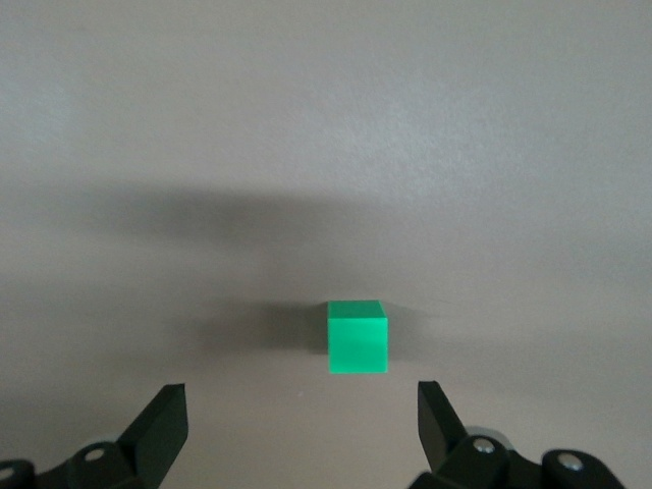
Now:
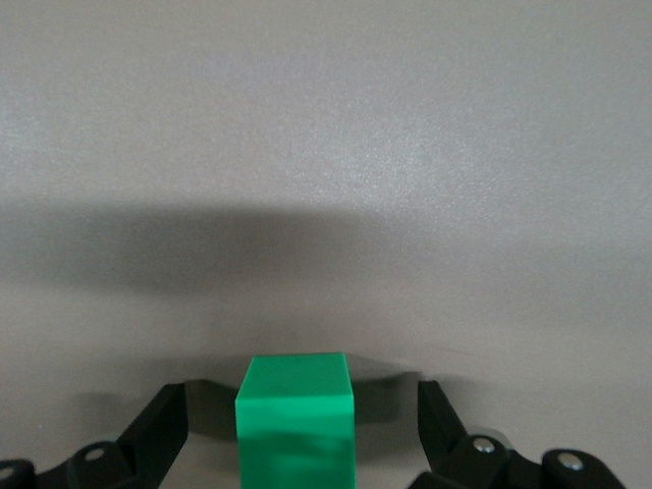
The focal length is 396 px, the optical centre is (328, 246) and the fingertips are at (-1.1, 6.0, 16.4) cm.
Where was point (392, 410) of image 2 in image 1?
[401, 330]
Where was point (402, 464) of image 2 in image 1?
[412, 359]
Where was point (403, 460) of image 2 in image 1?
[412, 357]
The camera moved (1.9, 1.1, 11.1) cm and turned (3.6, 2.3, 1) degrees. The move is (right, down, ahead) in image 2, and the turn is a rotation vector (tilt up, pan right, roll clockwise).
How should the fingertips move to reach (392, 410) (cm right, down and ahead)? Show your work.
Same point in image 1: (401, 330)
Lens distortion: small
With the camera's turn undone = (401, 330) rotated by (-3.6, -2.3, -1) degrees = (387, 355)
Parallax in y = 355 − 410 = -55 px
Pixels from centre = 355 − 246 = 109 px
Depth = (focal length × move down − pixels from centre × move ahead) ÷ parallax = (396 × 1.1 − 109 × 11.1) ÷ (-55) = (435.6 − 1209.9) ÷ (-55) = -774.3 ÷ (-55) = 14.1 cm
Right of the camera = (x − centre x) × depth ÷ focal length = (392 − 328) × 14.1 ÷ 396 = 2.3 cm
Down from the camera = (y − centre y) × depth ÷ focal length = (410 − 246) × 14.1 ÷ 396 = 5.8 cm
Offset = (right, down, depth) − fingertips = (2.3, 5.8, 14.1) − (-1.1, 6.0, 16.4) = (3.4, -0.2, -2.3) cm
Is that point where the fingertips would close? maybe
